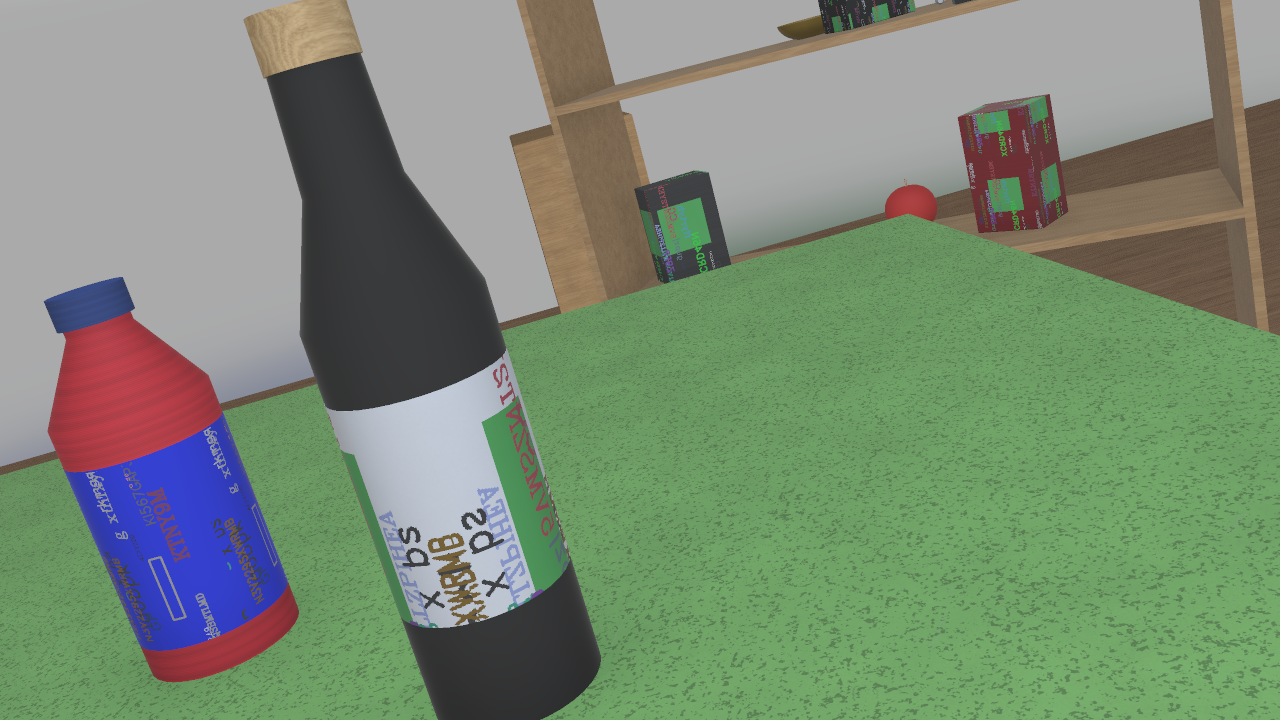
**Question:** Could you estimate how far the bottle @ 422,395 is from the camera (centimeters)? A rough figure will do.
**Answer:** It's roughly 33 cm from the lens.

**Question:** Which of these two is further from the camera: the surface at 643,424, the surface at 46,466?
**Answer:** The surface at 46,466 is the farther one.

**Question:** does the camera sit more than 14 cm from the surface at 340,19
(yes/no)
**Answer:** yes

**Question:** What is the depth separation between the surface at 434,556 and the surface at 336,529, the farther of the two (centimeters)? A rough figure will do.
**Answer:** Close to 24 cm.

**Question:** Estimate the real-world distance between the bottle @ 422,395 and the surface at 336,529. Report lengths in centimeters. A rough figure will do.
**Answer:** 28 cm

**Question:** Find the depth of the surface at 649,574. Report lengths in centimeters. A rough figure will do.
**Answer:** I'd say 44 cm.

**Question:** Give the depth of the surface at 533,580 relative to the camera. Report lengths in centimeters. A rough figure will do.
**Answer:** 36 cm from the camera.

